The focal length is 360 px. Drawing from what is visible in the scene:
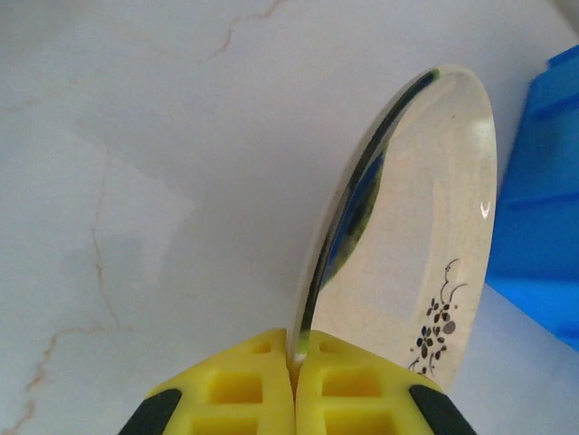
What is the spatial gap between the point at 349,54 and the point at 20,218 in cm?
21.1

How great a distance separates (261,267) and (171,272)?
0.047 metres

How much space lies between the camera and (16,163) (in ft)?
0.496

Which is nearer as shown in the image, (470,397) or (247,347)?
(247,347)

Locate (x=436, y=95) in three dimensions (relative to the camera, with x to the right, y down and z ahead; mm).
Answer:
(49, -41, 119)

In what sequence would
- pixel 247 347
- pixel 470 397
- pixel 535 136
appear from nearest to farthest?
1. pixel 247 347
2. pixel 470 397
3. pixel 535 136

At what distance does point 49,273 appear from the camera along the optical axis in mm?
152

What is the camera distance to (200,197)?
0.185m

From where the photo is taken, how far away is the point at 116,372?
0.159 m

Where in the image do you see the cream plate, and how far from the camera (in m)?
(425, 236), 0.157 m

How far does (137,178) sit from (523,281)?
0.250m

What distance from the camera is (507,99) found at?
31.6 cm

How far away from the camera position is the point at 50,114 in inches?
6.25

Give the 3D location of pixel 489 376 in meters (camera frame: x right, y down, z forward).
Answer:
(0.152, 0.121, 0.268)

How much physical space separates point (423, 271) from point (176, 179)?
12.8 cm

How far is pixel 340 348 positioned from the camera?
7.9 cm

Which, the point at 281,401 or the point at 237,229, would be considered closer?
the point at 281,401

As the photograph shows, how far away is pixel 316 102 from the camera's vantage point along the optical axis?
0.224 m
